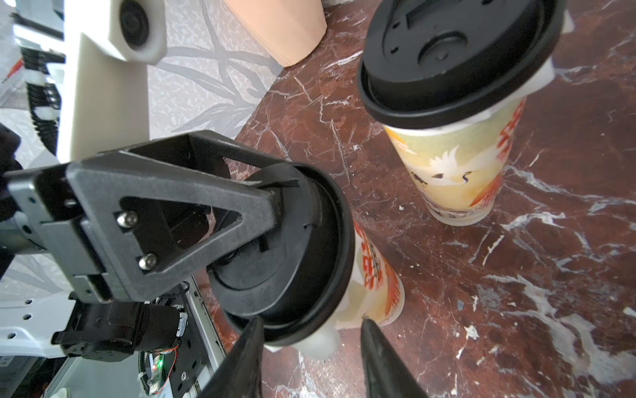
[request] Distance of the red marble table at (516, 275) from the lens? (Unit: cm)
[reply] 18.9 cm.
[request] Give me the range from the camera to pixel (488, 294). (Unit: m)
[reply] 0.194 m.
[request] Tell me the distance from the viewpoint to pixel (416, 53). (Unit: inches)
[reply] 4.1 in.
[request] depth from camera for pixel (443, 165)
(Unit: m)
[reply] 0.140 m.
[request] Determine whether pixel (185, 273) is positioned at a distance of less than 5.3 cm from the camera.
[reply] No.
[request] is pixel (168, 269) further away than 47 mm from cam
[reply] Yes.
